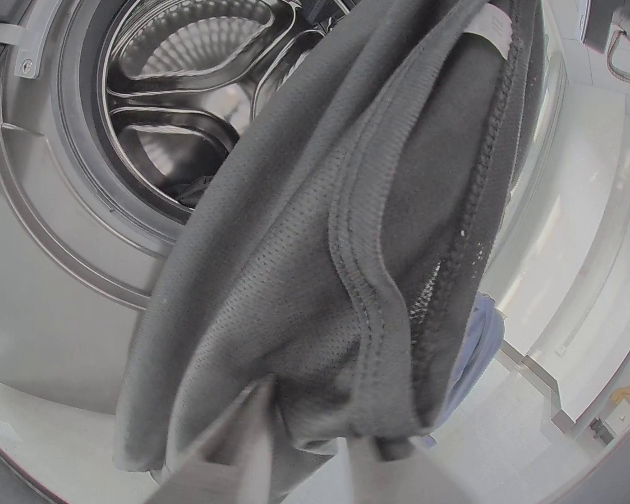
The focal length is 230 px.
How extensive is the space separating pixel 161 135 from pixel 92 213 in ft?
0.981

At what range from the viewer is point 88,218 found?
0.452 ft

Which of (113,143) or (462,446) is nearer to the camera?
(113,143)

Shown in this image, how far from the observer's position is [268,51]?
34.6cm

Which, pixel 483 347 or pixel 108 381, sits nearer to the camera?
pixel 108 381

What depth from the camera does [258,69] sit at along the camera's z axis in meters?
0.351

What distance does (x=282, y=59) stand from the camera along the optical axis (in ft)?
1.196

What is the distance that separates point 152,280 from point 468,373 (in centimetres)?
57.9

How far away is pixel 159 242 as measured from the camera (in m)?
0.169

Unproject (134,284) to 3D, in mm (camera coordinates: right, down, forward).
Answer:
(-165, 29, 177)

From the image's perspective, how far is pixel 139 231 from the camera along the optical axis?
0.158m

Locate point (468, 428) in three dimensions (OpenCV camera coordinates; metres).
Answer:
(0.513, 0.575, 0.571)

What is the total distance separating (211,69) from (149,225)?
0.344m

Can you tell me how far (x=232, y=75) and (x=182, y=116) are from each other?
0.372 ft

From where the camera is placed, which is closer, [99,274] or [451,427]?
[99,274]

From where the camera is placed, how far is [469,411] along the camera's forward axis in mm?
678

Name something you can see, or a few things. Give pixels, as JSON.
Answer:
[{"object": "garment", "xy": [337, 207]}]

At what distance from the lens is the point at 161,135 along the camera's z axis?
349 millimetres
